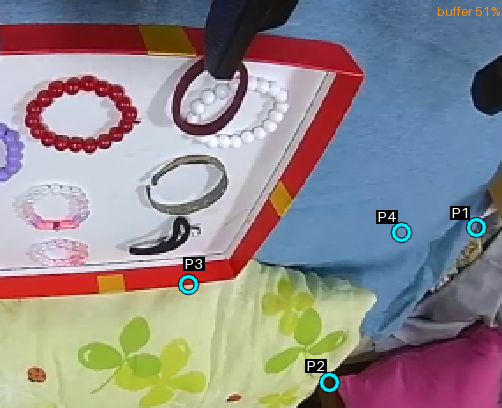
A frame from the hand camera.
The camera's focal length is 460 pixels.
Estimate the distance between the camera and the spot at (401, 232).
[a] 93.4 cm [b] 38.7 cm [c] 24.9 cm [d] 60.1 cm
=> [d]
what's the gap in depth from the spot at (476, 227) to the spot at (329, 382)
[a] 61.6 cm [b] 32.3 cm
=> [b]
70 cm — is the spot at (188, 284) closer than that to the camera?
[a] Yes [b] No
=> [a]
